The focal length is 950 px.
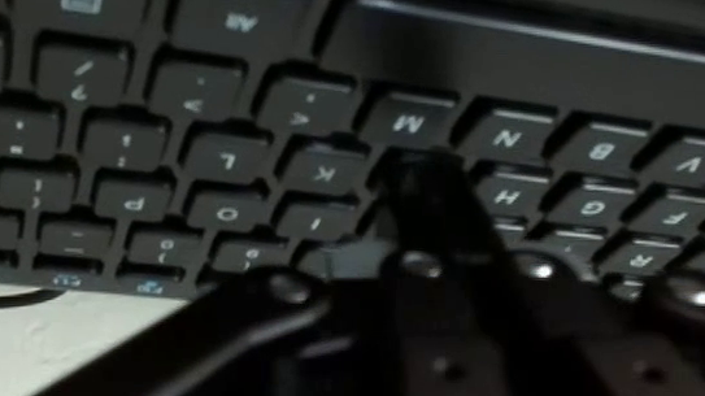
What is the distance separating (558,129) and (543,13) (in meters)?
0.03

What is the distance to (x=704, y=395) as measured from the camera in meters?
0.10

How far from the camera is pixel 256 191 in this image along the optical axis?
7.39 inches

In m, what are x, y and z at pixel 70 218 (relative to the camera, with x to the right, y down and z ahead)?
(-0.058, 0.004, 0.192)

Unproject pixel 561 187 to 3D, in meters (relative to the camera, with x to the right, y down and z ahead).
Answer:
(0.041, -0.002, 0.196)

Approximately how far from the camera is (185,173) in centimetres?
18.2

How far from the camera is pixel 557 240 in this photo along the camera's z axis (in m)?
0.21

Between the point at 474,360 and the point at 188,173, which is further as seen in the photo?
the point at 188,173

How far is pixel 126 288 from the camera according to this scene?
219 millimetres

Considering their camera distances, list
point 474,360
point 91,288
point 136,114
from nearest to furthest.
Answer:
point 474,360
point 136,114
point 91,288

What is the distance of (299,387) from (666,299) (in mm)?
47

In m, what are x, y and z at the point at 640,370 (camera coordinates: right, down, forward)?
(0.029, 0.017, 0.103)

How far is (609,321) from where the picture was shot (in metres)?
0.12

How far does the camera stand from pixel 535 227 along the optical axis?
212 mm

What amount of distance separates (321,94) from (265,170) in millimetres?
31

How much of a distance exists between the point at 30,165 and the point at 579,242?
11.8cm

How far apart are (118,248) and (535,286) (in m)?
0.11

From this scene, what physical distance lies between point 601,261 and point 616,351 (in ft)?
0.40

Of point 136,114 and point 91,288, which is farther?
point 91,288

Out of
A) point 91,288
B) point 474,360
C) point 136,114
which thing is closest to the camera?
point 474,360

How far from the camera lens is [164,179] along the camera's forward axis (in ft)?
0.59

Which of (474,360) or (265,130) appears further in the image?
(265,130)

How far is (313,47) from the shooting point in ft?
0.50
